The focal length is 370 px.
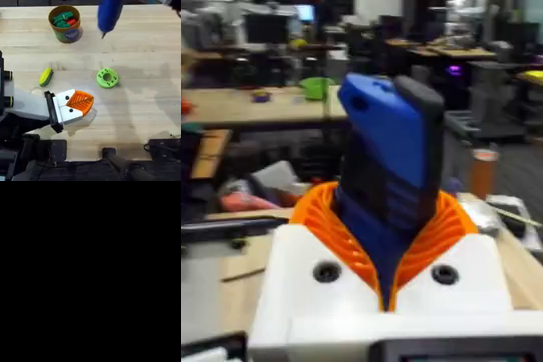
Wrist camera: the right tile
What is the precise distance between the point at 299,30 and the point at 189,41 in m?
1.71

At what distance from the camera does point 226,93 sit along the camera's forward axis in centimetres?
293.7

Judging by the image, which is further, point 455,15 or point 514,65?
point 455,15

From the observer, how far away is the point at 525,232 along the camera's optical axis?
1.41 metres

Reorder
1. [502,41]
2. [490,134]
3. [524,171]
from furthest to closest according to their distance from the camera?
1. [502,41]
2. [490,134]
3. [524,171]

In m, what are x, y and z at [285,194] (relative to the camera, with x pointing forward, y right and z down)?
(1.263, -0.261, 0.046)

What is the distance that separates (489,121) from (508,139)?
31.2 centimetres

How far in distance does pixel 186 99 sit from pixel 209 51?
2209mm

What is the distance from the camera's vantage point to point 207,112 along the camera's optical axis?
238.3 centimetres

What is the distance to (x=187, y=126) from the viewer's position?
2130 millimetres

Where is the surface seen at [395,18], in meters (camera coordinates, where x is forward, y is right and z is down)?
(6.334, 0.586, -2.825)

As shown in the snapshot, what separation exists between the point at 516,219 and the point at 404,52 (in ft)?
15.98

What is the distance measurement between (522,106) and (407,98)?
4704 millimetres

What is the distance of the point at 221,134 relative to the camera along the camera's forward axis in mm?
1972

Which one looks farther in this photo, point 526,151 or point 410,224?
point 526,151

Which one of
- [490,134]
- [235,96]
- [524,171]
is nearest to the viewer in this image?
[235,96]

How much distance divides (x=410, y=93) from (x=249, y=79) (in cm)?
345.3

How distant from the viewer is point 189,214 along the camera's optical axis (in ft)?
3.26

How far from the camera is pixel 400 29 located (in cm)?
641.1

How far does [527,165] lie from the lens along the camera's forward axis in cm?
372.7

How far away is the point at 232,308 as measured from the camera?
711mm

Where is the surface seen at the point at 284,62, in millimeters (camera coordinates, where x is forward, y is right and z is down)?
(4846, -1022, -1568)

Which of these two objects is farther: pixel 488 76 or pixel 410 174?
pixel 488 76
